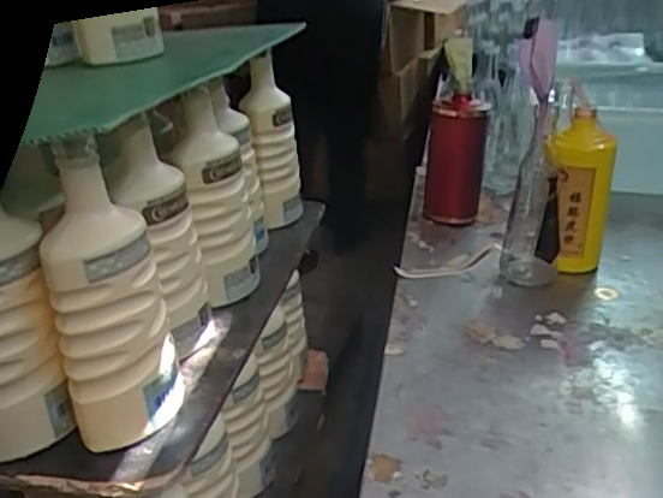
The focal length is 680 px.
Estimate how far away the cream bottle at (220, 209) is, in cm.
69.6
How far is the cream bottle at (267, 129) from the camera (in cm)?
84.9
